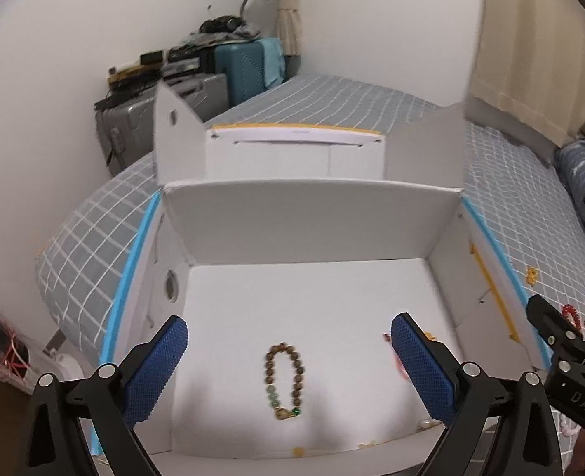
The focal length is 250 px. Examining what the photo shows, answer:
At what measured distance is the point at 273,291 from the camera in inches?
11.25

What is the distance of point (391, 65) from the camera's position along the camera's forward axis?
925 mm

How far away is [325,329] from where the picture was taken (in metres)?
0.256

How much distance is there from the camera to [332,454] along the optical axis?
16.4cm

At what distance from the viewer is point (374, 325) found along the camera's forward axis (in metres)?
0.260

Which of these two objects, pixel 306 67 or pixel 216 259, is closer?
pixel 216 259

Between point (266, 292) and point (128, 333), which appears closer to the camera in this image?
point (128, 333)

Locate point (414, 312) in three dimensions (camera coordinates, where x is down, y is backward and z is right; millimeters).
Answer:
(89, -272, 149)

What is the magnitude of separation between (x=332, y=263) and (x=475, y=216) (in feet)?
0.615

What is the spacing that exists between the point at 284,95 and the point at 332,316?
899 millimetres

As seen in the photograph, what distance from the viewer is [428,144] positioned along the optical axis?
318mm

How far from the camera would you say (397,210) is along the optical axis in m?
0.265

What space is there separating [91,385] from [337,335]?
0.238 metres

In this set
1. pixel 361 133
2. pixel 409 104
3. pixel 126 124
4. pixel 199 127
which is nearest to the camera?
pixel 199 127

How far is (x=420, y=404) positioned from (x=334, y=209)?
0.745 ft

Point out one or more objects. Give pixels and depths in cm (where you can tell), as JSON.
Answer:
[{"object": "white cardboard box", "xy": [311, 222], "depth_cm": 26.9}, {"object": "brown wooden bead bracelet", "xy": [297, 376]}]

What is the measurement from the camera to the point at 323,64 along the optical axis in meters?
1.065

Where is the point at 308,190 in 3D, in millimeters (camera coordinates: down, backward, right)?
(-45, -240, 15)
